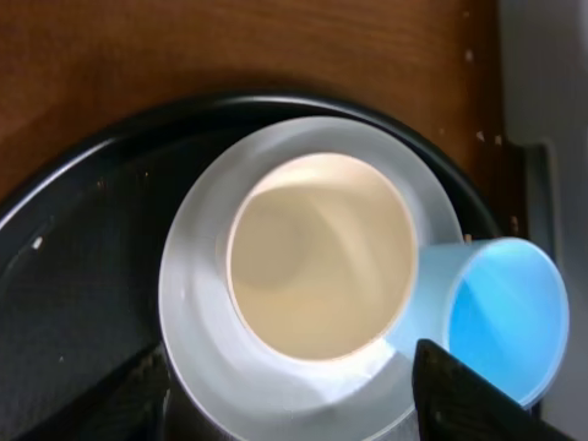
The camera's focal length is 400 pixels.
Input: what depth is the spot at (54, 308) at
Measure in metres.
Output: approximately 0.193 m
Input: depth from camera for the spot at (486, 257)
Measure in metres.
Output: approximately 0.193 m
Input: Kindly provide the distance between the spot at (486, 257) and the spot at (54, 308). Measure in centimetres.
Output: approximately 21.2 cm
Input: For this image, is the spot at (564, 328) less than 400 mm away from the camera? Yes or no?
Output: yes
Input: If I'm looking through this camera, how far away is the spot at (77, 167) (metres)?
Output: approximately 0.185 m
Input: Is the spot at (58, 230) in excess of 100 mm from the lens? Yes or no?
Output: yes
